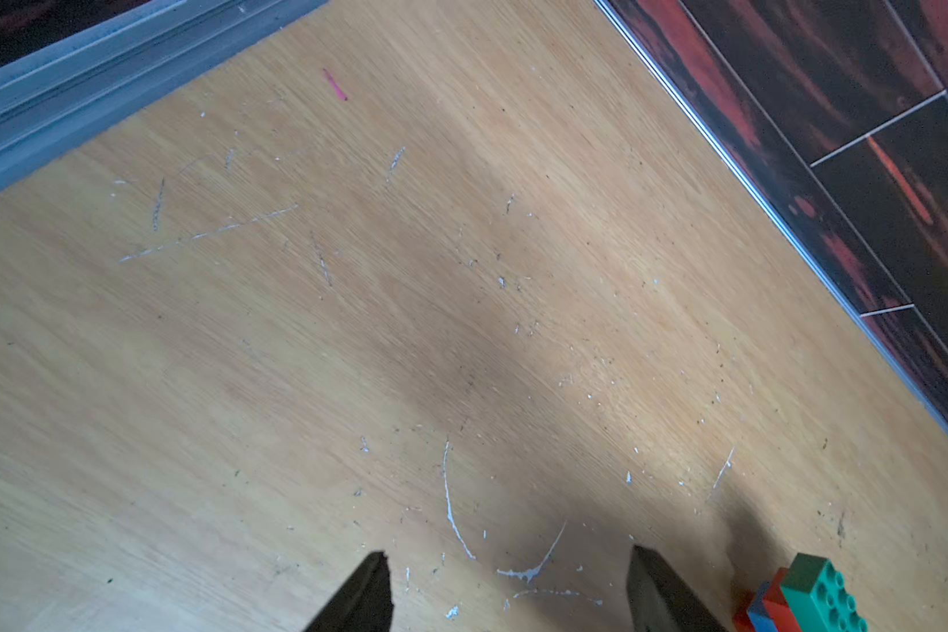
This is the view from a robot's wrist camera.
Operator: What is the depth gap between the gripper fingertips and the red block at 776,605, along the approach direction only?
Robot: Around 9.8 cm.
Operator: Along the approach axis only, how far from the fingertips to the green brick at 822,605?
Robot: Around 8.6 cm.
Operator: how far left or right do the fingers have to go to be in line with the green brick at 822,605
Robot: Right: 20.2 cm.
Operator: What's the horizontal offset of the red block at 776,605 from the tool tip in this view?
Robot: Right: 18.6 cm.
Operator: From the hand camera, give the red block at 776,605's vertical offset from the gripper centerline.
Robot: Down: 17.6 cm.
